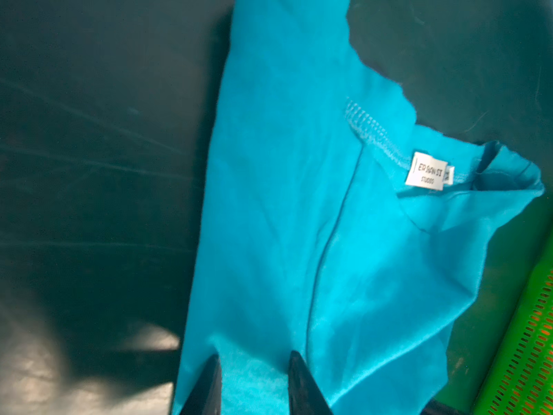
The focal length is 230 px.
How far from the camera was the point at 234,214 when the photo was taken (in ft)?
0.261

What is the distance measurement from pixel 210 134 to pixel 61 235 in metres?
0.051

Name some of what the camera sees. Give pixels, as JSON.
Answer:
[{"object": "green perforated basket", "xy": [538, 323]}]

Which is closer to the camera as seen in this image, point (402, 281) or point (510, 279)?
point (402, 281)

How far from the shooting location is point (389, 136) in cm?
11.2

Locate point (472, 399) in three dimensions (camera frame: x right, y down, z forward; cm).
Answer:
(26.0, 23.9, 32.5)

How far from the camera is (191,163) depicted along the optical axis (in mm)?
75

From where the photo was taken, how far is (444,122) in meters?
0.144

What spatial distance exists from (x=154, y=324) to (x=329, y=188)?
0.269ft

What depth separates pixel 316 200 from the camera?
0.095m

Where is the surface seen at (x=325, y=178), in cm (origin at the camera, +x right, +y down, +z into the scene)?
(1.9, -1.1, 9.6)

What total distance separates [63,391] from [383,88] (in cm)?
15.5

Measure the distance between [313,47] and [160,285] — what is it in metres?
0.093

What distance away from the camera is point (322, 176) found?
0.095 m

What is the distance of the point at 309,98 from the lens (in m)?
0.085

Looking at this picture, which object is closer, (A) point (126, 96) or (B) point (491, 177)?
(A) point (126, 96)

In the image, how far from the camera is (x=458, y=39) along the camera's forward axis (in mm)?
136
